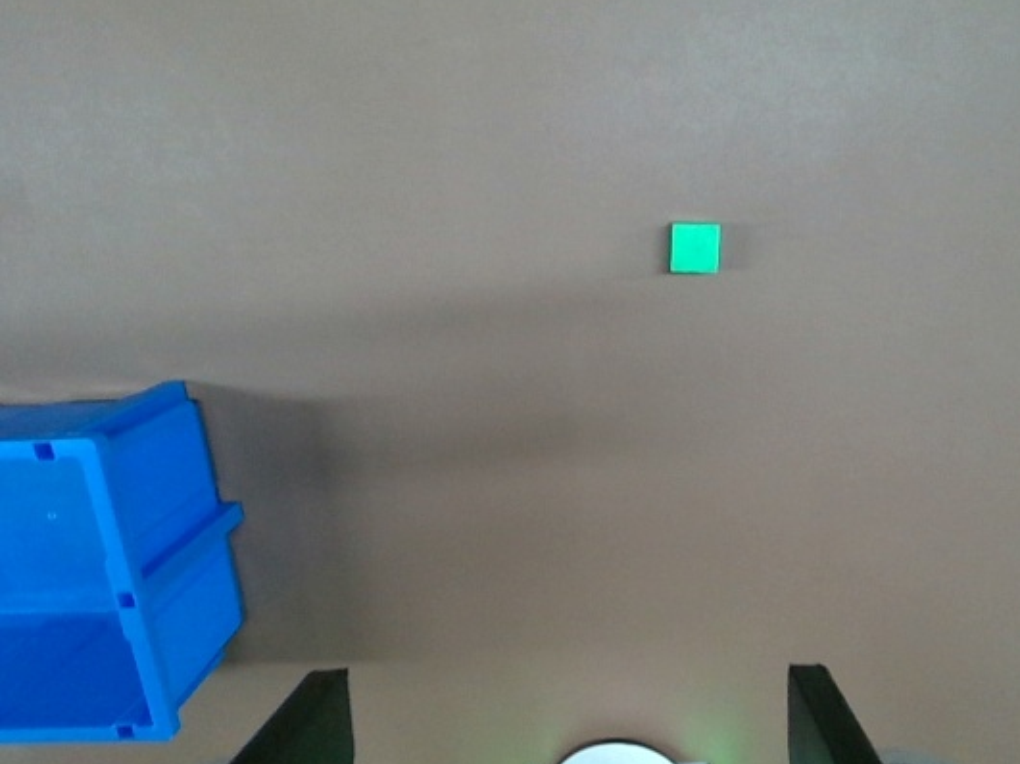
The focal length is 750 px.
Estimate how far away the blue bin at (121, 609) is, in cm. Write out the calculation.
Physical size ≈ 26.4 cm
Edges: (121, 400), (121, 740)
Size in pixels = 740 − 400 = 340 px
Distance from the camera = focal length × physical size / size in pixels = 750 × 26.4 / 340 = 58.2 cm
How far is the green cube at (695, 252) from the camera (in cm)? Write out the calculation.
Physical size ≈ 3.7 cm
Edges: (695, 223), (695, 273)
Size in pixels = 273 − 223 = 50 px
Distance from the camera = focal length × physical size / size in pixels = 750 × 3.7 / 50 = 55.5 cm
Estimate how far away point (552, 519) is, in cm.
66.2
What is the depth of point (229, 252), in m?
0.597
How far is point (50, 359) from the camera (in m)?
0.634
